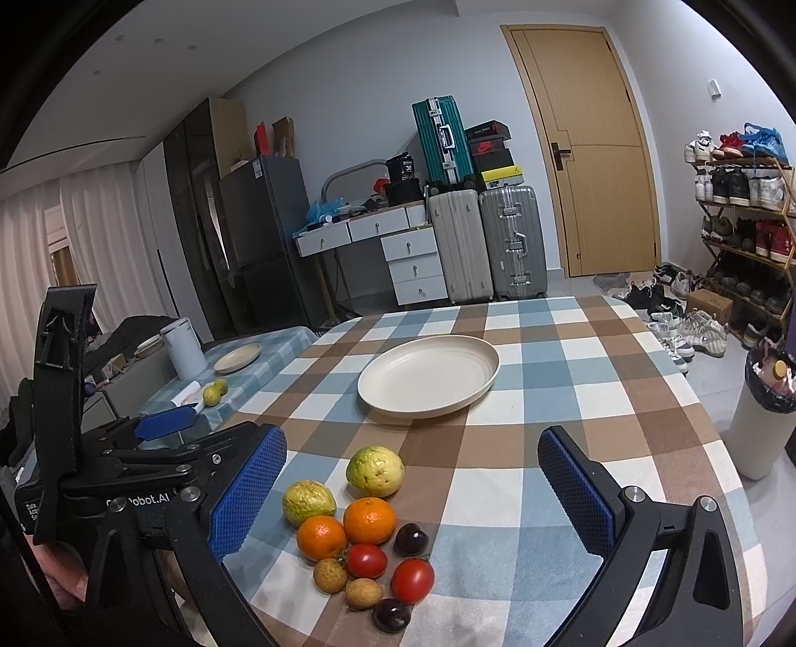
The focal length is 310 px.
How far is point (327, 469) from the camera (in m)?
0.311
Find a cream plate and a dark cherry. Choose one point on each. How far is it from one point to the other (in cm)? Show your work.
Cream plate: pixel (441, 374), depth ≈ 44.0 cm
Dark cherry: pixel (410, 540), depth ≈ 19.5 cm
Gap in the image plane ≈ 11.2 cm
Depth gap = 44.0 - 19.5 = 24.5 cm
Straight-line distance = √(gap in the image plane² + depth gap²) = √(11.2² + 24.5²) = 26.9 cm
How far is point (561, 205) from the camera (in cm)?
196.1
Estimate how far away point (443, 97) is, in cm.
143.3
